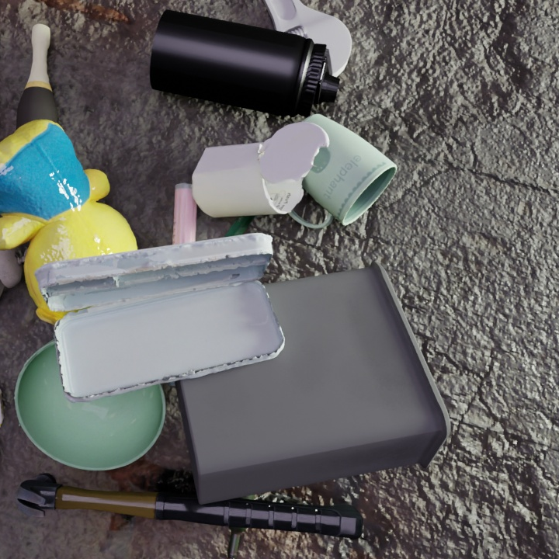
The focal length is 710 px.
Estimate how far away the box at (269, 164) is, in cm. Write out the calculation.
Edge pixels: (191, 182), (329, 142)
True size across the line of sight ≈ 14.6 cm
Size in pixels = √((329 - 191)² + (182 - 142)²) = 144 px
Depth = focal length · true size / size in pixels = 710 · 14.6 / 144 = 72.0 cm
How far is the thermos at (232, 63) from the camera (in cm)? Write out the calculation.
Edge pixels: (151, 49), (338, 84)
True size across the line of sight ≈ 20.8 cm
Size in pixels = √((338 - 151)² + (84 - 49)²) = 190 px
Depth = focal length · true size / size in pixels = 710 · 20.8 / 190 = 77.7 cm
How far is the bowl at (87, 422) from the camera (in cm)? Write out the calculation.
Edge pixels: (15, 384), (156, 441)
True size across the line of sight ≈ 15.5 cm
Size in pixels = √((156 - 15)² + (441 - 384)²) = 152 px
Depth = focal length · true size / size in pixels = 710 · 15.5 / 152 = 72.4 cm
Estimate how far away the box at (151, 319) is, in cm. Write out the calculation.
Edge pixels: (55, 335), (271, 303)
True size across the line of sight ≈ 19.2 cm
Size in pixels = √((271 - 55)² + (335 - 303)²) = 218 px
Depth = focal length · true size / size in pixels = 710 · 19.2 / 218 = 62.5 cm
